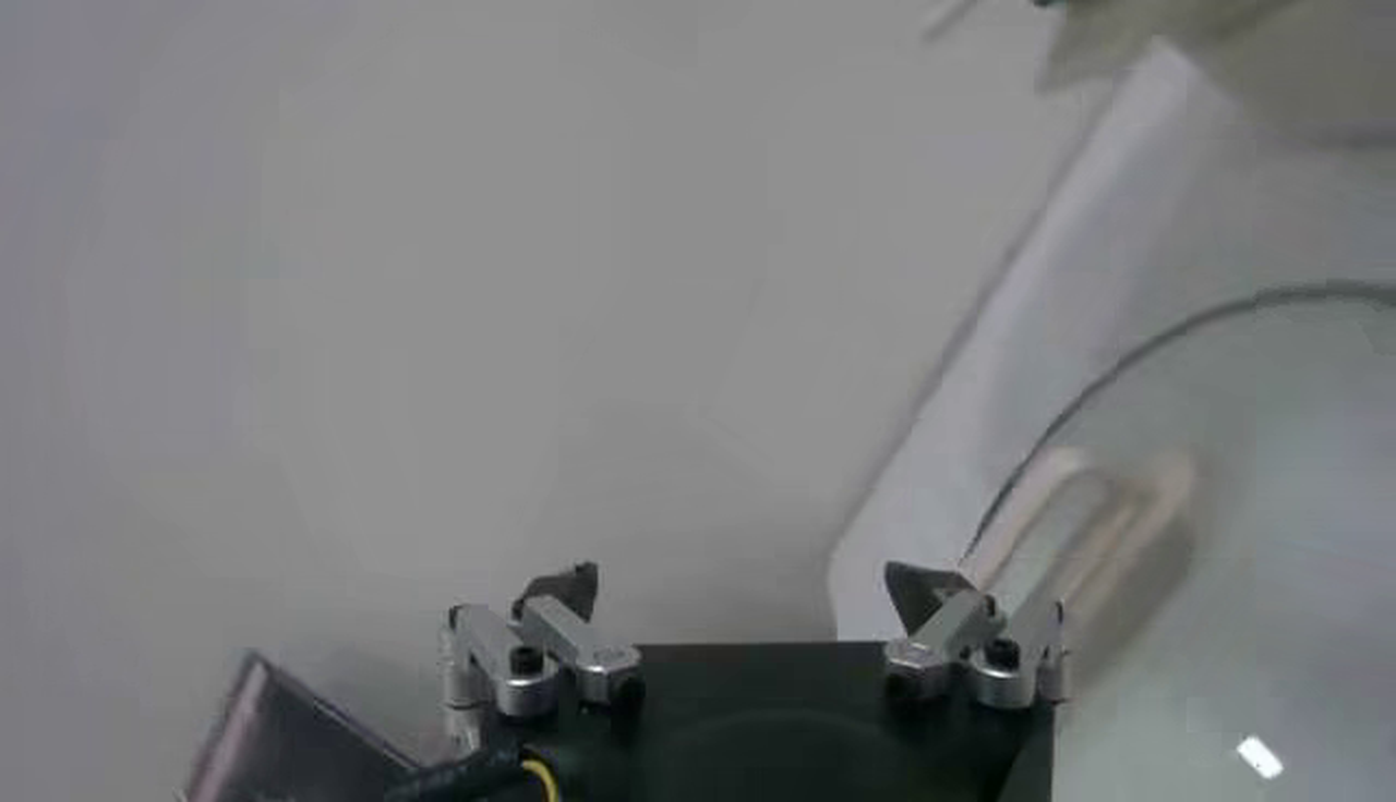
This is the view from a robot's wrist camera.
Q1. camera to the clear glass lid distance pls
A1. 24.3cm

